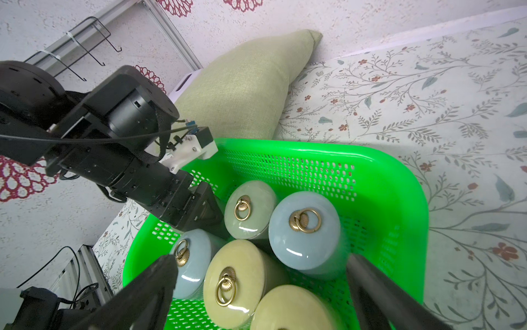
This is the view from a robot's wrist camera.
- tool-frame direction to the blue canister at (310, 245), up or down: down
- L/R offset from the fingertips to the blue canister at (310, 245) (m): 0.05 to the right
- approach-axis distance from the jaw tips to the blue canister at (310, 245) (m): 0.06
